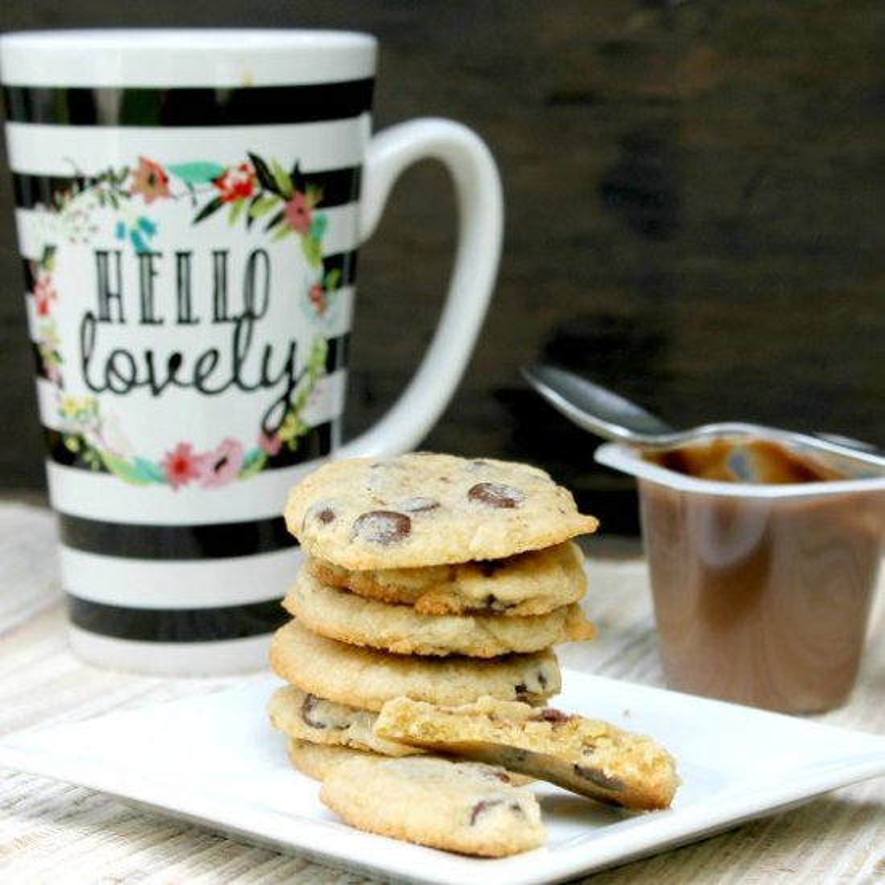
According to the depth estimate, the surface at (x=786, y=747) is 55.4 cm from the camera.
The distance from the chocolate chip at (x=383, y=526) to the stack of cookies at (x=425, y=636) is 2.3 cm.
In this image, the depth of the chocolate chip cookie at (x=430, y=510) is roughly 54.1 cm.
